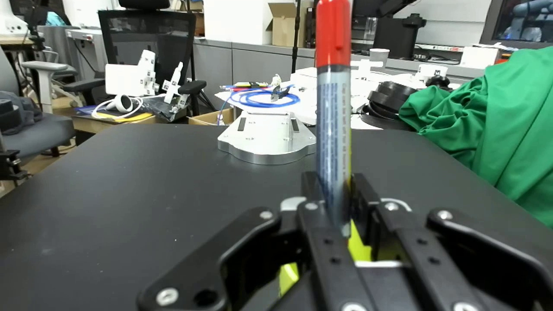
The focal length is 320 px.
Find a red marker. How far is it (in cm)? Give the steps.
Location: (333, 46)
Edge pixels: (317, 118), (350, 118)
Apparent size = 350 - 317 = 33 px
Actual size ≈ 1.6 cm
Depth = focal length · actual size / apparent size = 320 · 1.6 / 33 = 15.5 cm
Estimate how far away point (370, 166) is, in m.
0.55
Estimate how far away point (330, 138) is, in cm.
15.6
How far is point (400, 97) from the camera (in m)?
0.83
